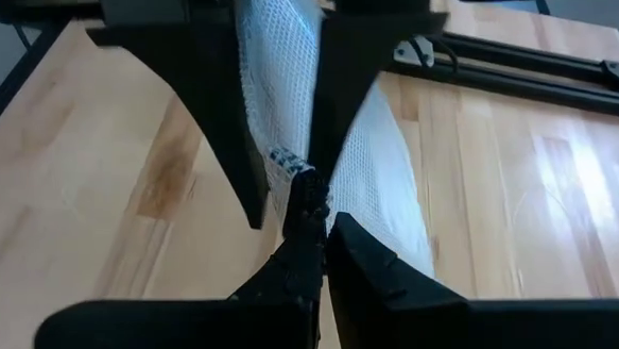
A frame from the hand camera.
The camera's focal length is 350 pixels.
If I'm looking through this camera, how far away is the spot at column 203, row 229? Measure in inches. Seen from the camera, the spot at column 203, row 229 lies at a depth of 12.2 in.
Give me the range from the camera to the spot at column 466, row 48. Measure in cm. The spot at column 466, row 48 lies at roughly 46.6 cm from the camera.
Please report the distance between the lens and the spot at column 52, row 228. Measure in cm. The spot at column 52, row 228 sits 28.9 cm from the camera.
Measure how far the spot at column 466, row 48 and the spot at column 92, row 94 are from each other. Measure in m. Going straight from the spot at column 466, row 48 to the spot at column 92, row 94 covers 0.464 m.
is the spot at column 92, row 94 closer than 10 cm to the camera no
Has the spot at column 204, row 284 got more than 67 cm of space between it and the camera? no
